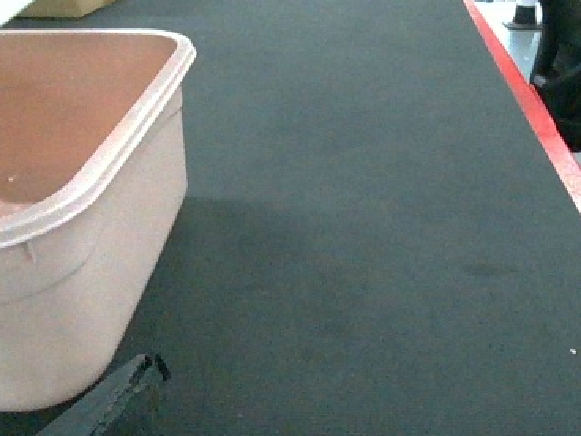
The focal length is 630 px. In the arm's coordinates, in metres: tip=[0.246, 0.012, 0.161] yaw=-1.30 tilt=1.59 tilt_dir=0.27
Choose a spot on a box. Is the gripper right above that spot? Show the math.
Box: pixel (33, 296)
Where the gripper would land: below the picture
Error right in the picture ~ -0.168 m
Error up in the picture ~ 0.173 m
Picture right, in the arm's axes = (cos(yaw), sin(yaw)) = (cos(-1.30), sin(-1.30)) = (0.267, -0.964)
Picture up, in the arm's axes = (-sin(yaw), cos(yaw)) = (0.964, 0.267)
Move = error right * picture right + error up * picture up = -0.168 * (0.267, -0.964) + 0.173 * (0.964, 0.267) = (0.122, 0.208) m
Goal = tip + move = (0.246, 0.012) + (0.122, 0.208) = (0.368, 0.220) m
Length of the move = sqrt(0.122**2 + 0.208**2) = 0.241 m
Lined up (within 0.02 m)? 0.241 >= 0.02, so no
